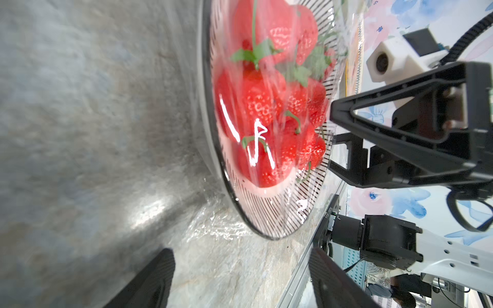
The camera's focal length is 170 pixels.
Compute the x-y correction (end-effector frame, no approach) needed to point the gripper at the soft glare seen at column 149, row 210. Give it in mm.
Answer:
left 46, up 28
